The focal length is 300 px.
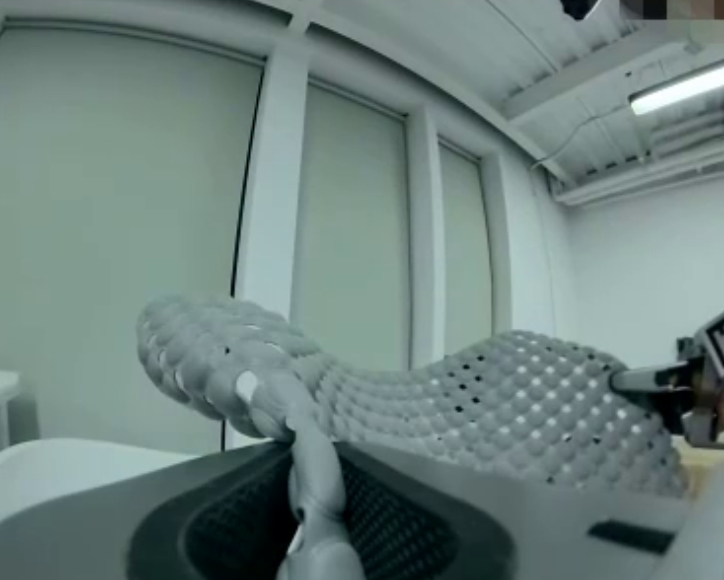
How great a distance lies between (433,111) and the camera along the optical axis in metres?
1.878

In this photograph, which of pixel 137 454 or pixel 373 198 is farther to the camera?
pixel 373 198

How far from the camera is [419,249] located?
177.6cm

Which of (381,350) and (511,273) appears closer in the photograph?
(381,350)

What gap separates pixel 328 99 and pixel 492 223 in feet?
4.961

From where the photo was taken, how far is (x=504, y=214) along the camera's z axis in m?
2.220

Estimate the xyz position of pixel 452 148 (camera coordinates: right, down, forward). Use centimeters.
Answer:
(72.3, -107.9, 218.7)

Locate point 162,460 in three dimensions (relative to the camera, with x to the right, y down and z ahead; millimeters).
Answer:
(-665, 602, 798)

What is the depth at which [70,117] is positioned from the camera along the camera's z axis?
2.716 ft

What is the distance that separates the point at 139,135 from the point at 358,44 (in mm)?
1421

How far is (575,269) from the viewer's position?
2.936m

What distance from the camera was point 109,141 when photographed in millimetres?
939

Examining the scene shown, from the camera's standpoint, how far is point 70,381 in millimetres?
795

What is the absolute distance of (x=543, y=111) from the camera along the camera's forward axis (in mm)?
1916

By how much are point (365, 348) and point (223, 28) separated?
74.35 inches

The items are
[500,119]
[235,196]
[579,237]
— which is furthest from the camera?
[579,237]

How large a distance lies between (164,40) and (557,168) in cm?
329.8

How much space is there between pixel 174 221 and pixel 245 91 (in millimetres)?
830

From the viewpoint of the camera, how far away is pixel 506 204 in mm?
2221

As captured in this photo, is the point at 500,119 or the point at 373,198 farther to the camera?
the point at 500,119

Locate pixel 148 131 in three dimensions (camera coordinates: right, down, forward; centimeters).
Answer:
(-94.3, -74.1, 104.3)

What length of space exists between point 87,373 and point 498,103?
3.041 meters

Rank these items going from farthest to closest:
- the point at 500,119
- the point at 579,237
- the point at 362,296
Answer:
the point at 579,237 > the point at 500,119 > the point at 362,296
